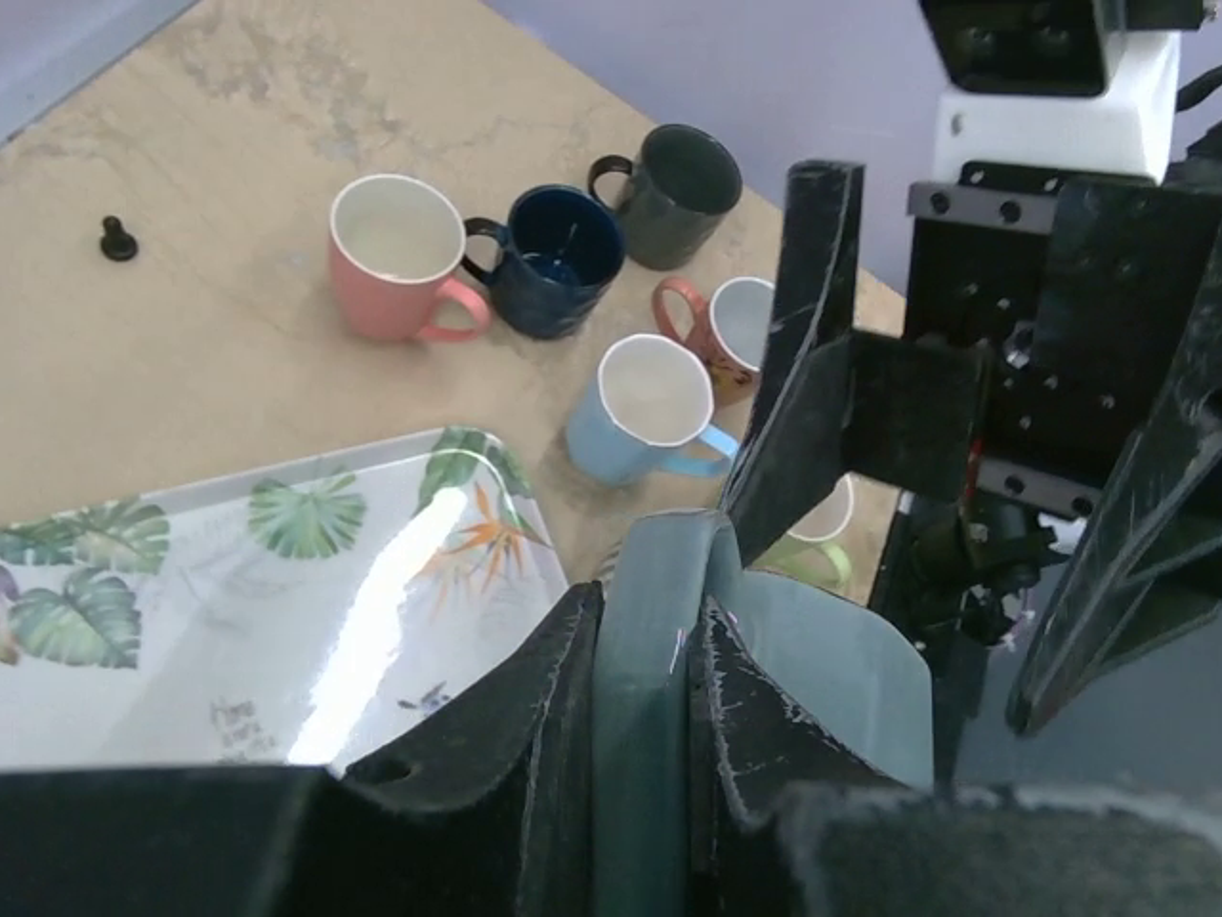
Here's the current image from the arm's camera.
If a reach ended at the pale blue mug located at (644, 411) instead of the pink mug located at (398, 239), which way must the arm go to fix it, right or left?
Left.
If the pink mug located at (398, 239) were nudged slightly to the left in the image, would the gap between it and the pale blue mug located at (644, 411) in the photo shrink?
No.
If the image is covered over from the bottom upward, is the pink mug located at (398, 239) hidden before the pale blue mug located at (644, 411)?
No.
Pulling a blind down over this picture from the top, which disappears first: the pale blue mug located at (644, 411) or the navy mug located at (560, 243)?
The navy mug.
